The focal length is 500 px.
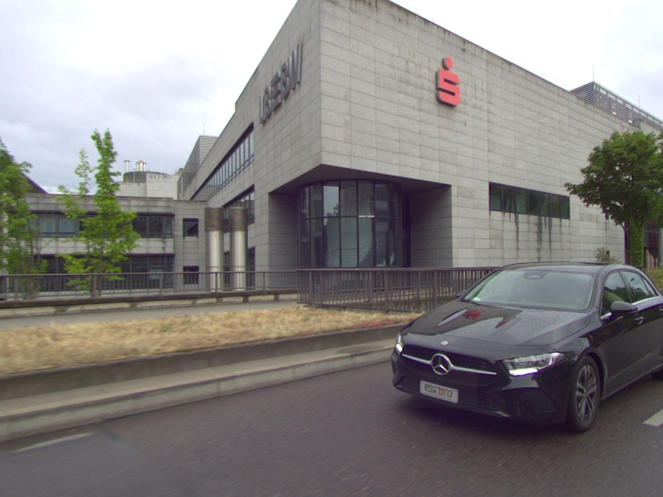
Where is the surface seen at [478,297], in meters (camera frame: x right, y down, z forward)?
(1.65, 0.53, 5.68)

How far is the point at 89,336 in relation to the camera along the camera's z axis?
24.2 feet

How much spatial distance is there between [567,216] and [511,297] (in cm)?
3052

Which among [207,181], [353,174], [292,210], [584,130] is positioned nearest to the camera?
[353,174]

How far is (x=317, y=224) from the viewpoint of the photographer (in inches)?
1011

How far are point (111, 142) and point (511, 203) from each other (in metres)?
22.8

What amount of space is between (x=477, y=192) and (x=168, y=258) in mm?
30103

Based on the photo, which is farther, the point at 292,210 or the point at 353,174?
the point at 292,210

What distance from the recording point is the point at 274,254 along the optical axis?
26899 millimetres

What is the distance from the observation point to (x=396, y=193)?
78.4 ft

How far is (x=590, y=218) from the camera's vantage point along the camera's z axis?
36248 millimetres

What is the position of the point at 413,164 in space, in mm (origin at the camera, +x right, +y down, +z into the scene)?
(3705, -3693, 22823)

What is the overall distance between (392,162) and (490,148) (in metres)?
8.17

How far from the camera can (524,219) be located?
29622 mm

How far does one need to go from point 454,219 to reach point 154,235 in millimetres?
35289

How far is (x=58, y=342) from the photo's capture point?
6.74 m

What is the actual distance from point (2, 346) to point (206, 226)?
14916 mm

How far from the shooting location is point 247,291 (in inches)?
694

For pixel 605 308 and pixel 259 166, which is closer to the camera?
pixel 605 308

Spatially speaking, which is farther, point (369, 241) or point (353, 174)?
point (369, 241)

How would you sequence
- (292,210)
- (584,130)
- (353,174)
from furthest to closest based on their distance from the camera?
1. (584,130)
2. (292,210)
3. (353,174)

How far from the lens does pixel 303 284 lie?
44.4 feet

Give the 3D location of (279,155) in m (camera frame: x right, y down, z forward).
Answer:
(-2.56, -4.43, 24.58)
